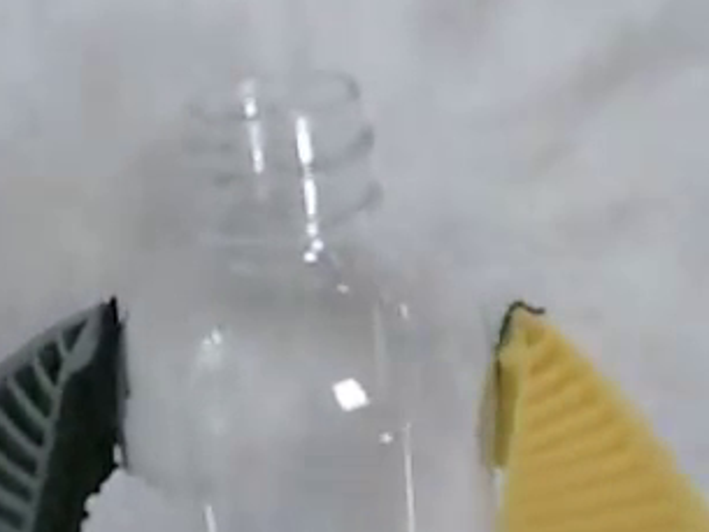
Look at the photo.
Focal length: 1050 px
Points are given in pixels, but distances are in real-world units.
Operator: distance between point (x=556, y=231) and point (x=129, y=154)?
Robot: ~2 inches
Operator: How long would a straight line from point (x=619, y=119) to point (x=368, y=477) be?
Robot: ~2 inches
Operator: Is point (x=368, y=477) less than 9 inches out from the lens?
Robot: yep
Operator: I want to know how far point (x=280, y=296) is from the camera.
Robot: ~5 inches
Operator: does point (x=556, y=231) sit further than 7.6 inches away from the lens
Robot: nope
